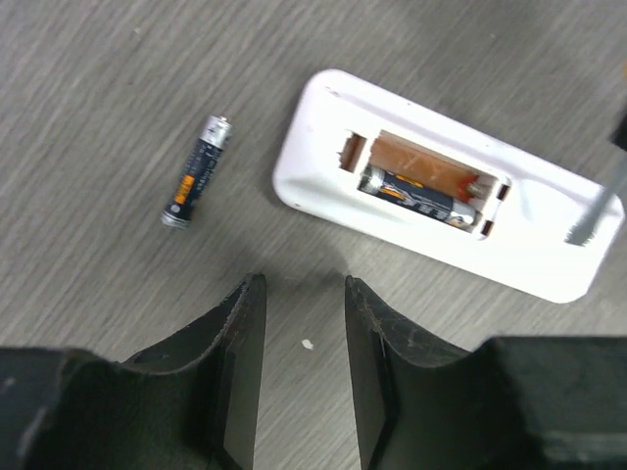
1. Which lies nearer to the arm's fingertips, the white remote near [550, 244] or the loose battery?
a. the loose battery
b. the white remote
a.
